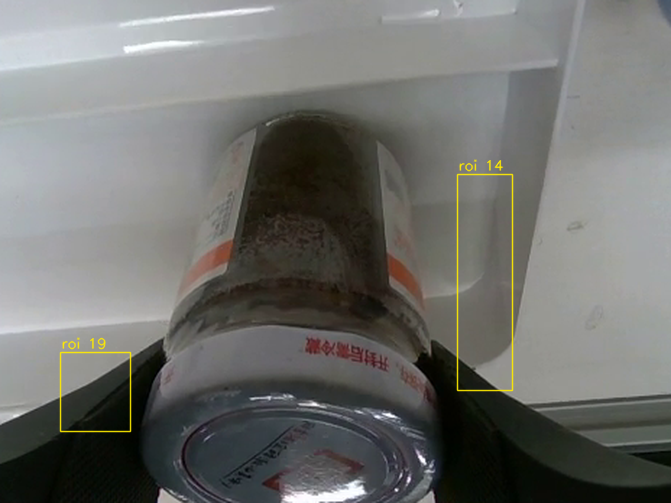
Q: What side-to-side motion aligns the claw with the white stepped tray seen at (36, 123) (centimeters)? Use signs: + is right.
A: -7.9
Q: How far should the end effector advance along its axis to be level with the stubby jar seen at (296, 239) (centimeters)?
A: 0.7
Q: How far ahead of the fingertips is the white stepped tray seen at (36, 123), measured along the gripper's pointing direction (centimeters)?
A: 6.0
